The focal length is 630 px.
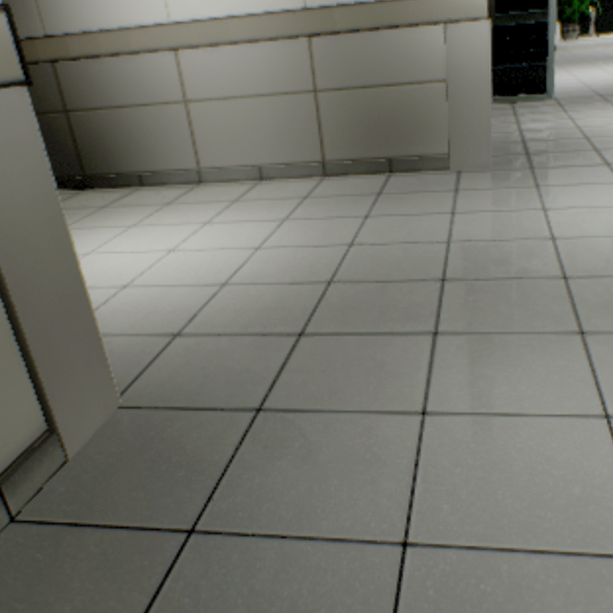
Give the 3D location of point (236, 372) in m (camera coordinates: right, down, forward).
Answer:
(-0.23, 0.22, 2.16)

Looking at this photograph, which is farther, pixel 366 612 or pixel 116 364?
pixel 116 364

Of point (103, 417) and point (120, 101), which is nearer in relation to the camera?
point (103, 417)

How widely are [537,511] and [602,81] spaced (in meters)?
8.40

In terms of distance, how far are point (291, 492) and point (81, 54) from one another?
14.1 ft

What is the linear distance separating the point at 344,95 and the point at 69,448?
3.40m

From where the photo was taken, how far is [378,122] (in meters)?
4.50

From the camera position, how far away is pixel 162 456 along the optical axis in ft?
5.84

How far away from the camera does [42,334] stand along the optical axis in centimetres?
173

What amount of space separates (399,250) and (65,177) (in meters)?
3.39

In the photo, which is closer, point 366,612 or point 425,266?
point 366,612

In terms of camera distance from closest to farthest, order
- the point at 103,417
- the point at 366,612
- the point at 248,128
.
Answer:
the point at 366,612
the point at 103,417
the point at 248,128

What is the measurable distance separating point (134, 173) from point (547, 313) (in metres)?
3.83

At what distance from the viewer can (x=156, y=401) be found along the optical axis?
6.75 feet

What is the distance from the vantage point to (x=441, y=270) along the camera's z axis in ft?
9.07

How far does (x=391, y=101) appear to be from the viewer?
4417mm

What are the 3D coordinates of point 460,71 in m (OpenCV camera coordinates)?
(1.06, -1.59, 4.19)

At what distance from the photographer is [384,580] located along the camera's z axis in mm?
1269

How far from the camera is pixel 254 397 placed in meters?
2.00

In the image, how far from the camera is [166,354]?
2359 mm

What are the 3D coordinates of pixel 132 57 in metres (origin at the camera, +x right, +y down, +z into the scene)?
(-1.25, -1.82, 4.78)

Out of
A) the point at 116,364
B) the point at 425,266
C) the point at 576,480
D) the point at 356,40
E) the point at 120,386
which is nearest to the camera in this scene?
the point at 576,480

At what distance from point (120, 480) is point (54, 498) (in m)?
0.17
